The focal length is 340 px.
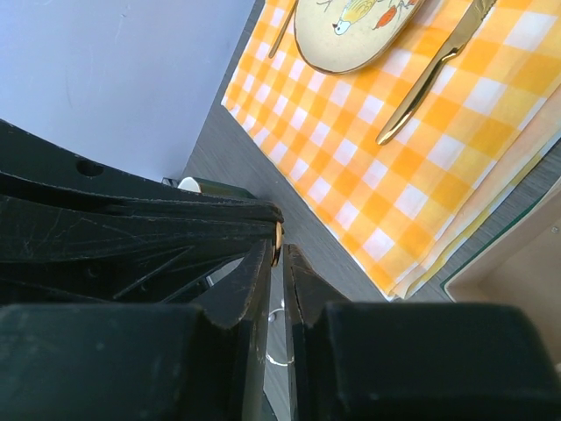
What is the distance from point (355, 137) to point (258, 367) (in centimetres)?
31.4

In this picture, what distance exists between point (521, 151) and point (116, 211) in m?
0.27

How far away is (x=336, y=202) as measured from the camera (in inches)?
14.99

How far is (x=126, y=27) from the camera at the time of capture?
22.37 inches

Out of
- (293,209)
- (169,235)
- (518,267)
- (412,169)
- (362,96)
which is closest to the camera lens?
(169,235)

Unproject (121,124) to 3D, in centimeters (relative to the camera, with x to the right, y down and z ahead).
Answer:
(-31.2, -16.7, 66.3)

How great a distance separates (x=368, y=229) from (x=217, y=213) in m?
0.23

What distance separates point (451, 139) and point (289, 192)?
213 mm

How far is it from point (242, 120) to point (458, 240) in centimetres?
38.0

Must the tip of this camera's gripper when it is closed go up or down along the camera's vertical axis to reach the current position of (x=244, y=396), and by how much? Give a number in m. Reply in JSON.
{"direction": "down", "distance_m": 0.021}

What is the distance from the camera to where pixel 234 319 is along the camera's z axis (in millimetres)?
66

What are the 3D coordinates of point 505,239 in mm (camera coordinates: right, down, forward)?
(137, 18, 209)

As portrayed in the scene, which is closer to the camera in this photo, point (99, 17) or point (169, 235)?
point (169, 235)

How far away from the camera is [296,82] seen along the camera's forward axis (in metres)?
0.46

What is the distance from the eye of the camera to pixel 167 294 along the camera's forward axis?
0.17 m

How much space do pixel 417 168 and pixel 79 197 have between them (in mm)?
277

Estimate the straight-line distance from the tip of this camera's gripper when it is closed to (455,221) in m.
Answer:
0.20

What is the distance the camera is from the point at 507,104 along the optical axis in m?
0.26

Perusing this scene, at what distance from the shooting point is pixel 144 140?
27.78 inches

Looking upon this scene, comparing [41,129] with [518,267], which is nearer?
[518,267]

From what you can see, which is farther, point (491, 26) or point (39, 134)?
point (39, 134)

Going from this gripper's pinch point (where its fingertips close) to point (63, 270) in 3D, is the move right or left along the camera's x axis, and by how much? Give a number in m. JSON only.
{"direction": "left", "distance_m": 0.081}

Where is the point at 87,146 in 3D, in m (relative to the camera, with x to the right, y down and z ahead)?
(-0.377, -0.122, 0.659)

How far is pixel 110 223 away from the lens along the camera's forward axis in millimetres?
126

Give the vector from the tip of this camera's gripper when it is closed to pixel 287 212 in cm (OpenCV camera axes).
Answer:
(1.1, -1.5, 30.3)

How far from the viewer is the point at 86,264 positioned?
139mm

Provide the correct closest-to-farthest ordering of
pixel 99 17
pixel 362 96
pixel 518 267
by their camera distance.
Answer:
pixel 518 267
pixel 362 96
pixel 99 17
